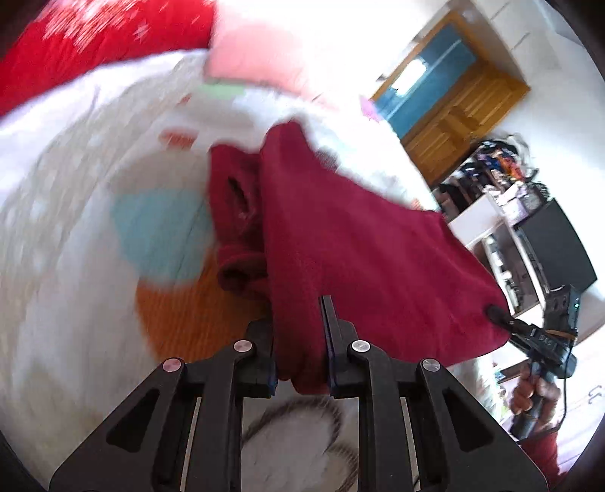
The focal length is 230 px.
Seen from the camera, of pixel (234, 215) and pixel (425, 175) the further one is pixel (425, 175).
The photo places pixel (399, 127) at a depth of 2623 mm.
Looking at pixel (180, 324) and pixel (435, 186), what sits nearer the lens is pixel (180, 324).
